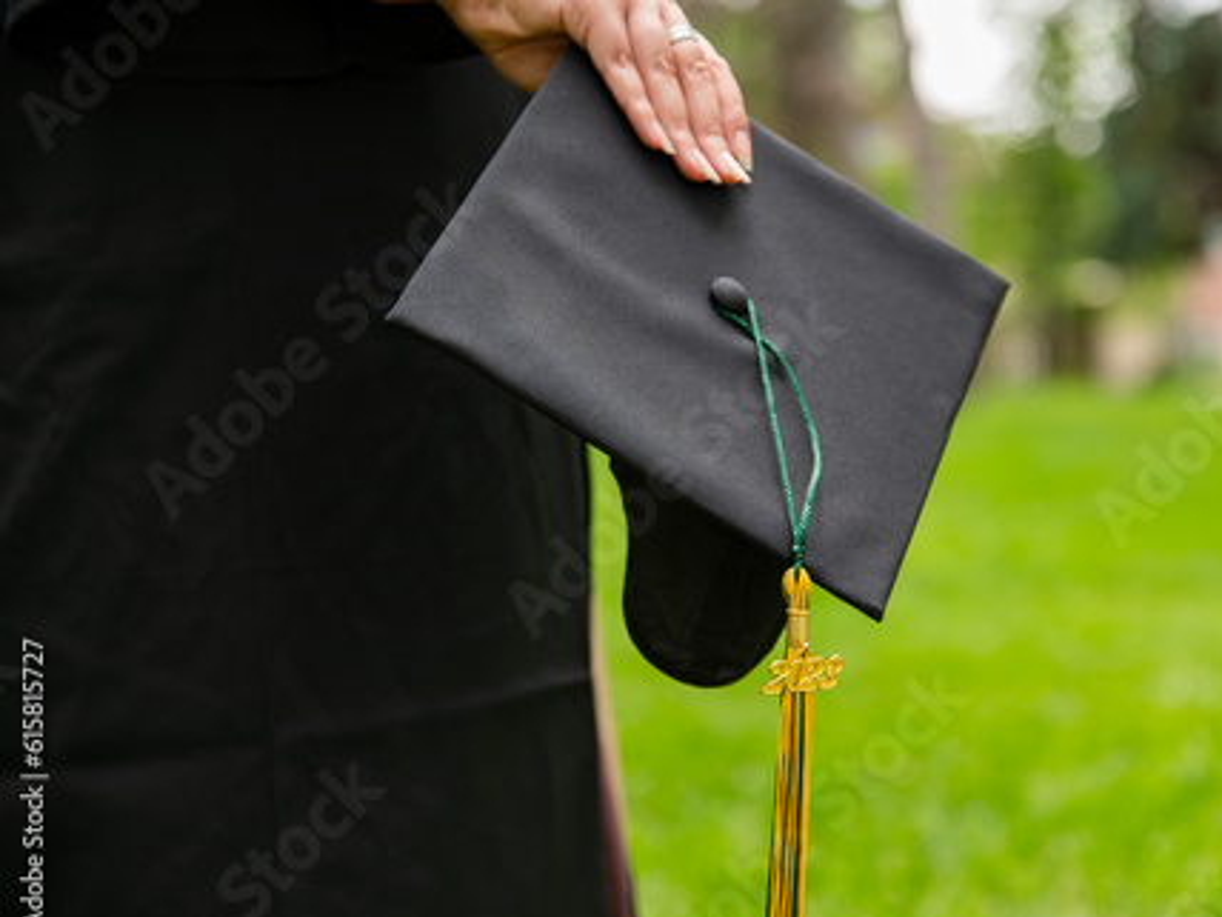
Question: How far off is the gold tassel from whoever took this picture (inches)?
Answer: 38.5 in.

Question: Estimate the real-world distance between the gold tassel at pixel (795, 764) and the black mortarboard at pixel (689, 375). (Unit: inches)
Answer: 6.8 in.

Question: How long would the green cord loop be if I held it up to a ruler (inches)?
Answer: 4.5 in.

